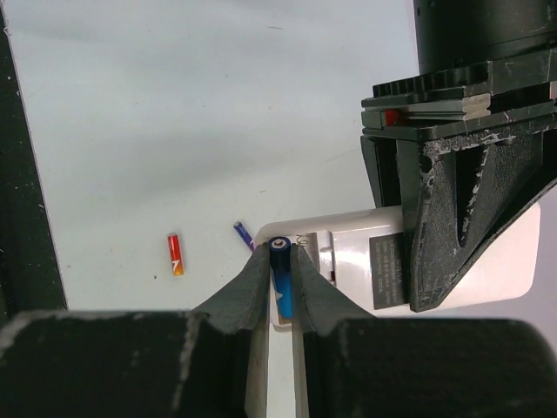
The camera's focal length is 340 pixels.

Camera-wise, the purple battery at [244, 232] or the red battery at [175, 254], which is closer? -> The red battery is closer.
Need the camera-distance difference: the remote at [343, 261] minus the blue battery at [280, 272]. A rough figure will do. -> 0.02 metres behind.
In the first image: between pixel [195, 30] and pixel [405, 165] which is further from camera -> Pixel [195, 30] is further away.
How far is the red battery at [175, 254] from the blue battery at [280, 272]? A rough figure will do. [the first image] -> The distance is about 0.25 metres.
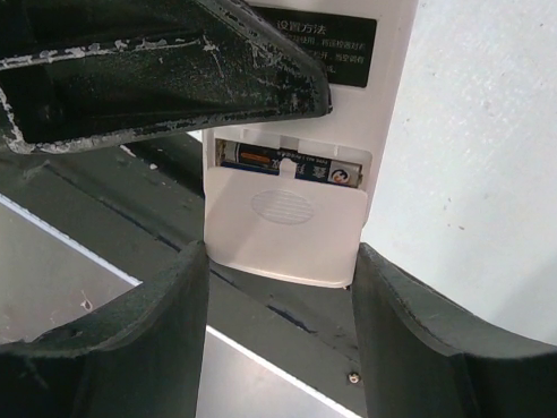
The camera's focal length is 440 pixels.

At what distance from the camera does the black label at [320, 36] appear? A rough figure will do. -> Somewhere near 0.11 metres.
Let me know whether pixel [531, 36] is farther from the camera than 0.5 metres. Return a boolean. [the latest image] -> False
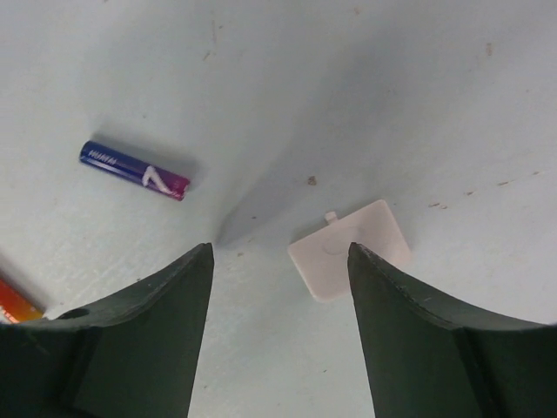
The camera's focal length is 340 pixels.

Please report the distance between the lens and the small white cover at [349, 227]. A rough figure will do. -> 0.16 metres.
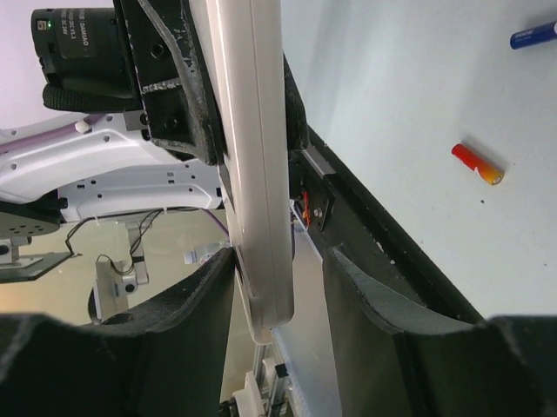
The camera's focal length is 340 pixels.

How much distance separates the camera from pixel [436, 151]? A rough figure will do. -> Somewhere near 0.30 metres.
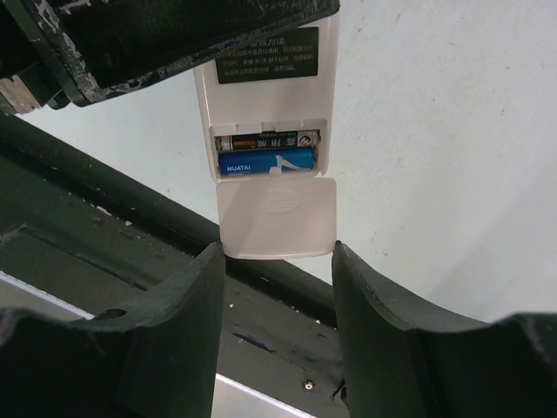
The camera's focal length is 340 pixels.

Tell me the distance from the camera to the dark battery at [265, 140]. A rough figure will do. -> 0.13 metres from the camera.
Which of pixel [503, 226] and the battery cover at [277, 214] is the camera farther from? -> I'd go with pixel [503, 226].
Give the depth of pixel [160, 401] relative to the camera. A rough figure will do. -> About 0.07 metres from the camera.
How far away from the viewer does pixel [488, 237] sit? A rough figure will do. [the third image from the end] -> Roughly 0.16 metres from the viewpoint.
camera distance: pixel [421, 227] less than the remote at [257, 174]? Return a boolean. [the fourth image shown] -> False
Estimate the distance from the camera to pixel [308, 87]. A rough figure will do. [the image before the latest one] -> Roughly 0.52 metres from the viewpoint.
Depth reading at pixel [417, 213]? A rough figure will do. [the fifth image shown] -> It's 0.31 metres away.
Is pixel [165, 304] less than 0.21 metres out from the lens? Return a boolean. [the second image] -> True
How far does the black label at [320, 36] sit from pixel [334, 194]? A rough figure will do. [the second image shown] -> About 0.04 metres apart.
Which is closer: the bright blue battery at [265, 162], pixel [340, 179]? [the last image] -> The bright blue battery at [265, 162], I think.
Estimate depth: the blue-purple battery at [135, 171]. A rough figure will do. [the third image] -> Depth: 0.14 metres.
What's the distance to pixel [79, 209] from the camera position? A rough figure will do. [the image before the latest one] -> I'd say 0.40 metres.
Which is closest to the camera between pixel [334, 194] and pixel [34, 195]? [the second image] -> I'd say pixel [334, 194].
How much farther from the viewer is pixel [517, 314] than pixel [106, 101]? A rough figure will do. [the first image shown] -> Pixel [517, 314] sits 0.32 metres further back.
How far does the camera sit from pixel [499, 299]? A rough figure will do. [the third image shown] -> Approximately 0.17 metres.
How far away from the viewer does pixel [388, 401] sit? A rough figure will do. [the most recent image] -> That's 0.07 metres.
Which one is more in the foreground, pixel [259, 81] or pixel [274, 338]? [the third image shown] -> That would be pixel [259, 81].
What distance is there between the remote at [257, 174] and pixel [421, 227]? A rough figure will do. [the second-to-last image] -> I'd say 0.27 metres.
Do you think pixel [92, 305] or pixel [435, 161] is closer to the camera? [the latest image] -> Pixel [435, 161], it seems.
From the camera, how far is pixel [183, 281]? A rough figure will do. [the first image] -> Its depth is about 0.37 metres.
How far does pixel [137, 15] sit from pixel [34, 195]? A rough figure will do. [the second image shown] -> Straight line: 0.36 metres.
